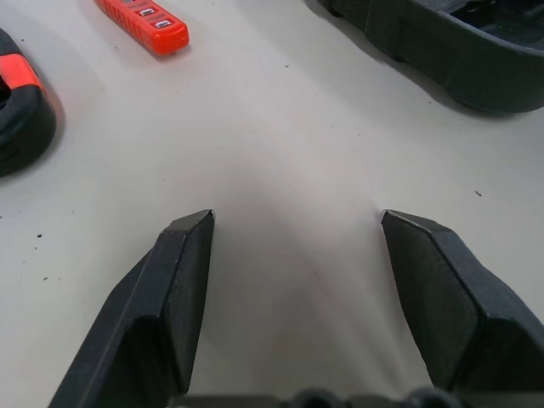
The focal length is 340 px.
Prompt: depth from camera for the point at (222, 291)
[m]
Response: 0.095 m

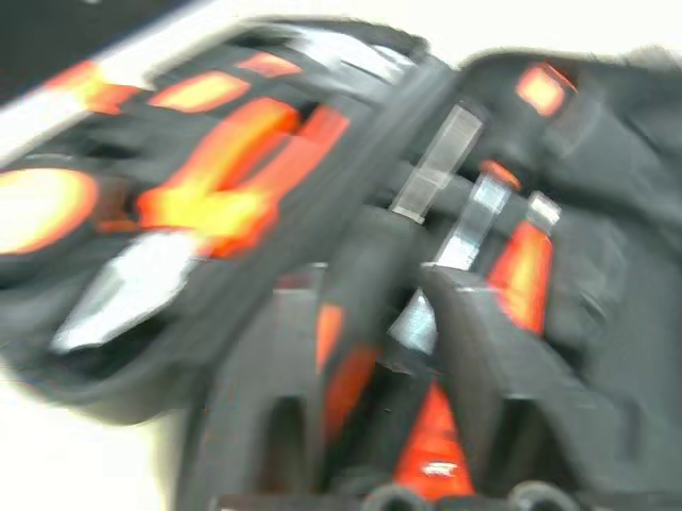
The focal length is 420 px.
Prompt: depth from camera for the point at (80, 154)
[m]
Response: 0.176 m

